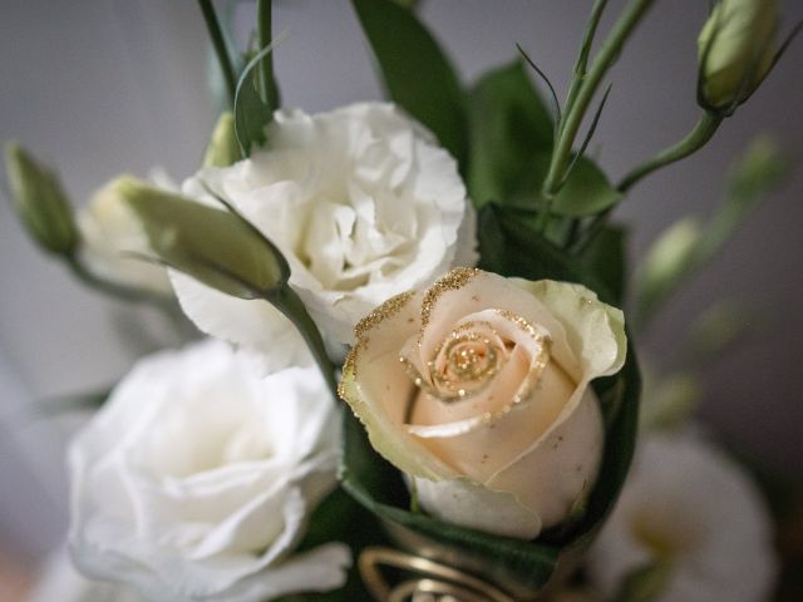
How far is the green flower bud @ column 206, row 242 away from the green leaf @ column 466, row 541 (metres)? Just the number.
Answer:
0.070
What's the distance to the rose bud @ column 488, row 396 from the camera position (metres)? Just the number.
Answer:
0.183
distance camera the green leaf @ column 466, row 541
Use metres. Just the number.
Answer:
0.205
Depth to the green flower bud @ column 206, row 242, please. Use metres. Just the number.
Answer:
0.179
